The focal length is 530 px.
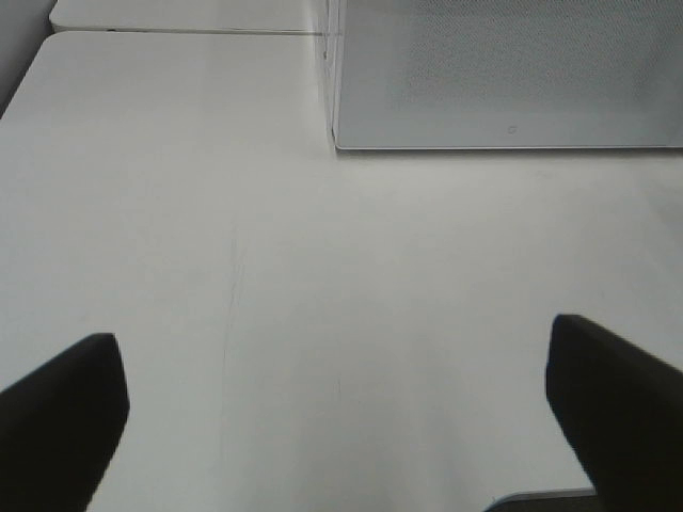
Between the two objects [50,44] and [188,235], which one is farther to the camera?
[50,44]

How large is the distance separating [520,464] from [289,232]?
26.2 cm

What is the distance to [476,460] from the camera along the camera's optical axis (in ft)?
1.173

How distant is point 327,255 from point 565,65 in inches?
11.02

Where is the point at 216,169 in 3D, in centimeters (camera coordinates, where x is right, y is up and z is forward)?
(-12.5, 6.5, 53.5)

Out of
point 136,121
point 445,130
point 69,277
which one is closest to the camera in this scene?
point 69,277

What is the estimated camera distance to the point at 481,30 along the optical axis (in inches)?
17.87

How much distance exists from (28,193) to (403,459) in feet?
1.353

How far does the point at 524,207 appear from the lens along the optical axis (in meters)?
0.517

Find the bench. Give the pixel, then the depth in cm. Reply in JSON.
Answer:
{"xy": [268, 268], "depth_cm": 45.6}

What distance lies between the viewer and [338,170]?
0.542 m

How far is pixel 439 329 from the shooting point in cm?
42.3

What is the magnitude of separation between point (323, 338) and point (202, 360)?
0.093 meters

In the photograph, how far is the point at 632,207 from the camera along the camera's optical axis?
523 millimetres

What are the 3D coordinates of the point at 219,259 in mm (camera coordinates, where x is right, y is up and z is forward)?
(-105, -24, 459)

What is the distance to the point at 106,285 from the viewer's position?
437 millimetres

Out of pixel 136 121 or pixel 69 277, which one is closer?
pixel 69 277

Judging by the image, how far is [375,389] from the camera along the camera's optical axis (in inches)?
15.24
